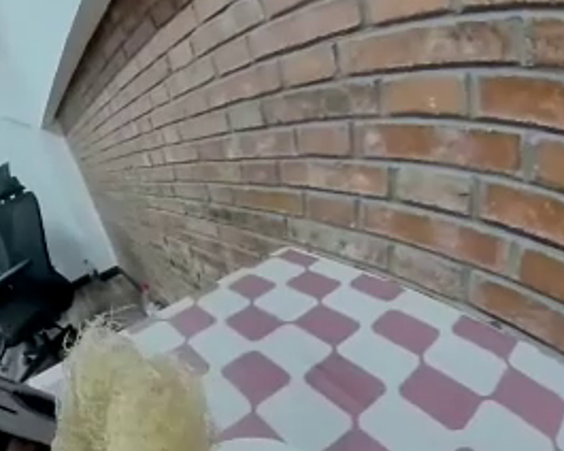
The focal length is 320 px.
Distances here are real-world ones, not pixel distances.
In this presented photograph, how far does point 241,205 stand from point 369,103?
426mm

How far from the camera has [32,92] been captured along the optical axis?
1.684 m

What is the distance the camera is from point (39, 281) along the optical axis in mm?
1338

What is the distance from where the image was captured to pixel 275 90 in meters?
0.619

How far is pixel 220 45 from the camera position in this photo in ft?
2.193

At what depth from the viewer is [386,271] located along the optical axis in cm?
56.9

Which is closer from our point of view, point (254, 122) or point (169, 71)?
point (254, 122)

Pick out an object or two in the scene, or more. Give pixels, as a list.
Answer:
- pale yellow loofah scrubber [130,422]

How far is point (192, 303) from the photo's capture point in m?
0.569

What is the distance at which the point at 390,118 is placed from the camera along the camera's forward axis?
482 mm

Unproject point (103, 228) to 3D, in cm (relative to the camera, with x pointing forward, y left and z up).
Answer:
(263.0, 155.1, 5.0)

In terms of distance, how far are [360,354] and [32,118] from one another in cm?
281.6

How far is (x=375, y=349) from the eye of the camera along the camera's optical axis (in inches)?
16.21

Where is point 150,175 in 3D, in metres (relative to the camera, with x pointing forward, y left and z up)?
(1.235, 0.495, 0.218)

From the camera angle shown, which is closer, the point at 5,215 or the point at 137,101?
the point at 137,101

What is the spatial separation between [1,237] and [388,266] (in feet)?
6.971

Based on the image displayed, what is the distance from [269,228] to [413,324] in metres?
0.412

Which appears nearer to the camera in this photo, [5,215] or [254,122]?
[254,122]
